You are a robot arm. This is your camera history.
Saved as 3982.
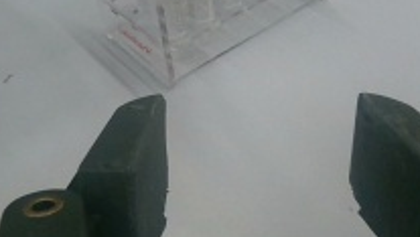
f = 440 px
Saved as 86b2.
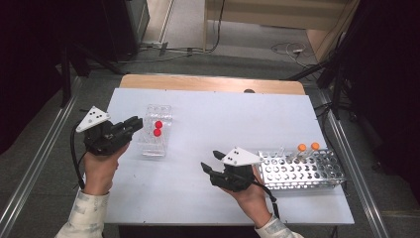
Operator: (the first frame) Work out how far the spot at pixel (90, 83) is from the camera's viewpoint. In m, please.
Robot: Roughly 0.294 metres.
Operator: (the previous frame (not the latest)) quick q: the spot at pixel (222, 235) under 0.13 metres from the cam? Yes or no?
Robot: No
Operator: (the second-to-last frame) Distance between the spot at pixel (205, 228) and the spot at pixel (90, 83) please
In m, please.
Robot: Close to 0.132 metres.
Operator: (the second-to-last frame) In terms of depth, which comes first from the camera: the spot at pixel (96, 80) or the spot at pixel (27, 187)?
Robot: The nearer one is the spot at pixel (27, 187).
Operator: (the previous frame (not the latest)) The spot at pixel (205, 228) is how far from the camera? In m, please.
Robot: About 0.219 metres.
